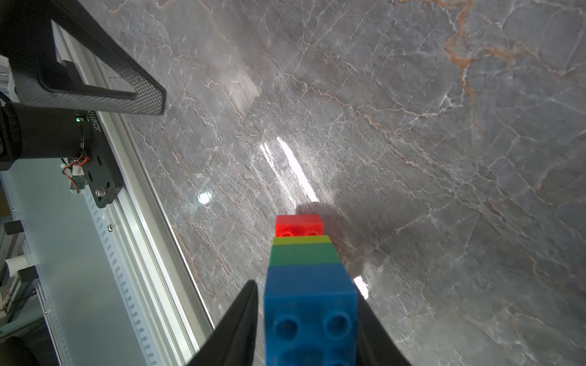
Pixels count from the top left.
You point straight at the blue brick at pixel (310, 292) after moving 4 millimetres to the right and 23 millimetres up.
